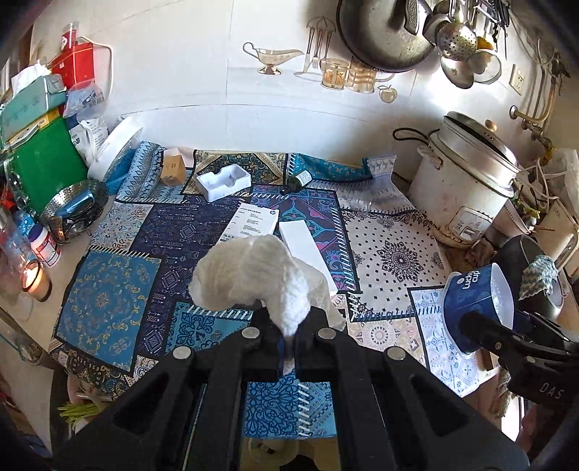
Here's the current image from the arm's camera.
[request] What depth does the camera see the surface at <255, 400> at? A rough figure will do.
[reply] Estimated at 21 cm.
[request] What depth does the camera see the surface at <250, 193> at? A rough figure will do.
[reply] Estimated at 48 cm.
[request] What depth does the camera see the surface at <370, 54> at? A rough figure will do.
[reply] Estimated at 31 cm.
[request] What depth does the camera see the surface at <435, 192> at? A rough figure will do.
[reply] Estimated at 40 cm.
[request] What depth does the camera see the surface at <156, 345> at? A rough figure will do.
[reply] Estimated at 23 cm.
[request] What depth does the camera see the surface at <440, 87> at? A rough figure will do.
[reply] Estimated at 37 cm.
